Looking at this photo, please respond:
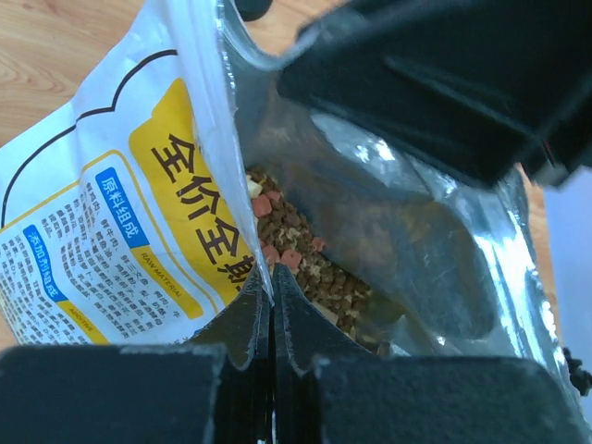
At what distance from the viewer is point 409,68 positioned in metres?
0.12

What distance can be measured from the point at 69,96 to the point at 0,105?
0.06 metres

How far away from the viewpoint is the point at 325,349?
0.08 m

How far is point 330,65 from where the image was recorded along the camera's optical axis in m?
0.13

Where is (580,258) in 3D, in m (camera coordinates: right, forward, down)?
(0.513, 0.741, 0.066)

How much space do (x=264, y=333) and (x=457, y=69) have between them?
0.10 meters

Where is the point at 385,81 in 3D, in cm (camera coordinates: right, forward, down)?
(2.8, 12.9, -4.5)

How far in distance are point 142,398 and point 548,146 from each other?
0.14 m

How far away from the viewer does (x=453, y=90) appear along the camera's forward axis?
12.6cm

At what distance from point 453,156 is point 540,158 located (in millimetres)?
26

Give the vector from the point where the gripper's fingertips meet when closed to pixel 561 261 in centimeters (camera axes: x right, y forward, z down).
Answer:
(50.5, 61.6, 5.5)

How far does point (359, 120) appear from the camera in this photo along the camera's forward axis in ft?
0.46

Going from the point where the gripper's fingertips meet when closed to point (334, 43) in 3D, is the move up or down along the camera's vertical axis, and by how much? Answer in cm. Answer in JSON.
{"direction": "up", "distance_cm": 7.5}

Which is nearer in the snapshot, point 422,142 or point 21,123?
point 422,142

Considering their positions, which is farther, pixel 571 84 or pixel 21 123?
pixel 21 123

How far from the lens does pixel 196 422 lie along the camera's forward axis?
31mm

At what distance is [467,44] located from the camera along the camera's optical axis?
118mm

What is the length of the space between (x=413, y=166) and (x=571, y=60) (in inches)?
2.38

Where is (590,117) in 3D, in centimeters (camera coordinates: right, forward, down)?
(8.6, 12.0, -3.0)

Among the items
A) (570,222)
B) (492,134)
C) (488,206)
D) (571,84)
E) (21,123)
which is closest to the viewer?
(571,84)

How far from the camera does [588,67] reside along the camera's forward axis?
0.343ft

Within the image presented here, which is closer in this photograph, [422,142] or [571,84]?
[571,84]

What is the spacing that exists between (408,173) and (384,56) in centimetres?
5.1

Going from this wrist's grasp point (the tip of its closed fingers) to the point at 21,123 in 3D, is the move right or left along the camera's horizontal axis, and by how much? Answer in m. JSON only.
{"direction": "left", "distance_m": 0.228}

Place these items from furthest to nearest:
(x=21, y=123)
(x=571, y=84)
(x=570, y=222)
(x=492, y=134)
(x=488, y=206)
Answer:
(x=570, y=222) > (x=21, y=123) > (x=488, y=206) > (x=492, y=134) > (x=571, y=84)

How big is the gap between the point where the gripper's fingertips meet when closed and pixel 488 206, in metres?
0.09

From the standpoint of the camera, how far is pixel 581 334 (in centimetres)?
72.0
